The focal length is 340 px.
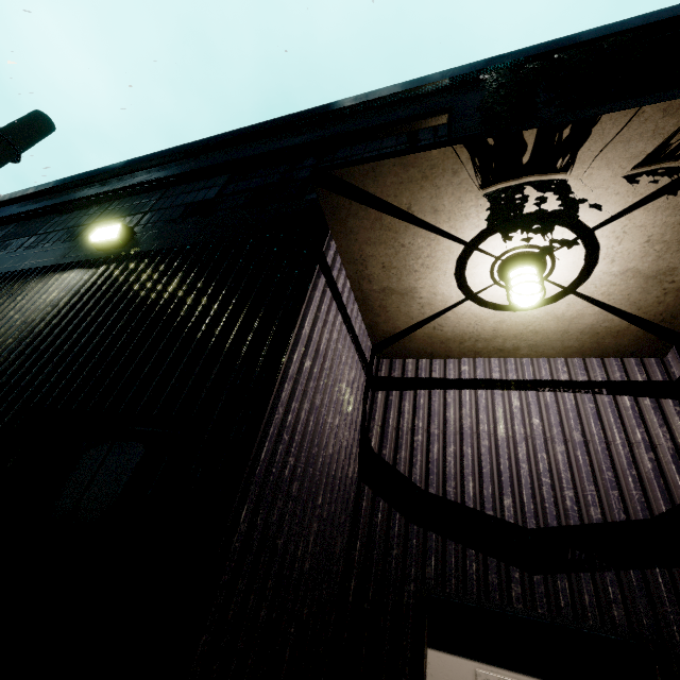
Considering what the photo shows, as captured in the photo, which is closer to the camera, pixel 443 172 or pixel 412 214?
pixel 443 172

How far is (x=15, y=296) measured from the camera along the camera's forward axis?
4.12m

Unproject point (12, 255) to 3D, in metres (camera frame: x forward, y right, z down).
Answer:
(5.14, -4.96, -1.28)

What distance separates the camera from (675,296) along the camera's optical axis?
2.87 meters

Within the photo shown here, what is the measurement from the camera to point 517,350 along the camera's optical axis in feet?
12.5

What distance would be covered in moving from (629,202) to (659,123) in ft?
1.64

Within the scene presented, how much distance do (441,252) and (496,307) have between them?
886 mm

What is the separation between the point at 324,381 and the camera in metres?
2.82

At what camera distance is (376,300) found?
3.60 meters

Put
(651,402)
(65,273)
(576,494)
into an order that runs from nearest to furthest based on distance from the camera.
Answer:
(576,494) < (651,402) < (65,273)

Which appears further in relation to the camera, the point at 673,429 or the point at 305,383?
the point at 673,429

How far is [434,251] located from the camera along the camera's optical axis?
297cm

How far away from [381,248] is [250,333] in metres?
1.42

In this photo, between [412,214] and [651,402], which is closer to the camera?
[412,214]

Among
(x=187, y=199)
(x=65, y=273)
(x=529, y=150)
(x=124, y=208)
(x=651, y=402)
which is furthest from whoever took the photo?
(x=124, y=208)

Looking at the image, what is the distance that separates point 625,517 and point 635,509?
118 millimetres

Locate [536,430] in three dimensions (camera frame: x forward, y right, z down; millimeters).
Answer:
(3383, 1950, 904)

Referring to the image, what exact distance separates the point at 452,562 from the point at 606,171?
10.5 ft

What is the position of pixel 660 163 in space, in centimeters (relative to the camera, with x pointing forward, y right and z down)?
(213, 200, -111)

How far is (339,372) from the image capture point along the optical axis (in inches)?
124

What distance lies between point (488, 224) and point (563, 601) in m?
2.87

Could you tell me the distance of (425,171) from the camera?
2447 millimetres

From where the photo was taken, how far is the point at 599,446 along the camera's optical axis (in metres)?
3.14
